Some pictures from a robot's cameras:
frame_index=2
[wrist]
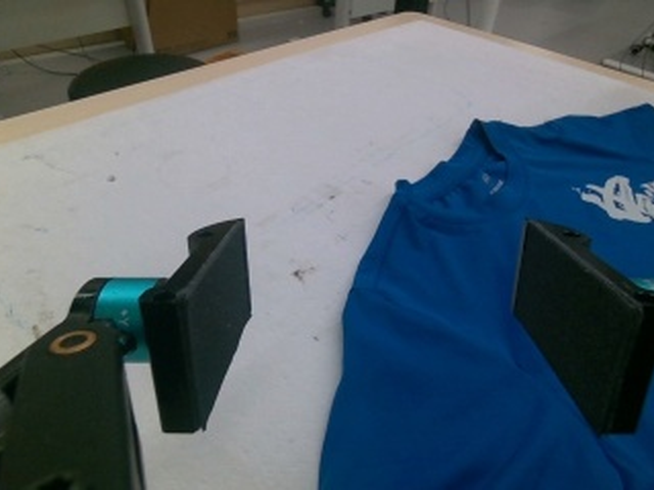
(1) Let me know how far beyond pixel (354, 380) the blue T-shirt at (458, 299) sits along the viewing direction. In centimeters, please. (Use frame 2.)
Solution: 4.1 centimeters
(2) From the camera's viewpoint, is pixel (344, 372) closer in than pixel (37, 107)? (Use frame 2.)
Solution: yep
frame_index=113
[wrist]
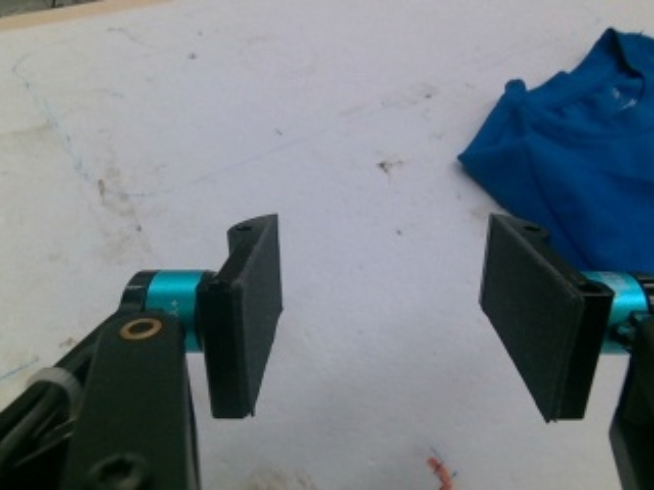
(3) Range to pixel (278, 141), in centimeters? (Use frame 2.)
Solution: 35.6 centimeters
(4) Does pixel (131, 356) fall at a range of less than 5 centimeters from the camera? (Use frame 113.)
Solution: nope
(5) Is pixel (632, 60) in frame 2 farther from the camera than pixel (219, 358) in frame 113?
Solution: yep
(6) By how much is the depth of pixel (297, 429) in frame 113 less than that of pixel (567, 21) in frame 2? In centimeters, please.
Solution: 310.4 centimeters
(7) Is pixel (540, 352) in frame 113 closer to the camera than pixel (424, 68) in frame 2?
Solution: yep
